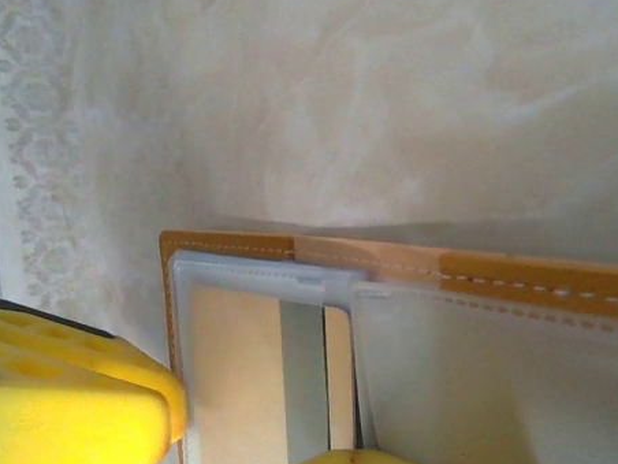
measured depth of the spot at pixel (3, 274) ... 50.4 cm.
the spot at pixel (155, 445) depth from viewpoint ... 11.9 cm.
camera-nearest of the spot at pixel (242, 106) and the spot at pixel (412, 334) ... The spot at pixel (412, 334).
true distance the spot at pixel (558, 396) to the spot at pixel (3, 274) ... 53.7 cm.
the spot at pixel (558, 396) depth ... 6.4 cm.
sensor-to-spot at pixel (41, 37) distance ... 28.1 cm.
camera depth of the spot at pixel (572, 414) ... 6.3 cm.
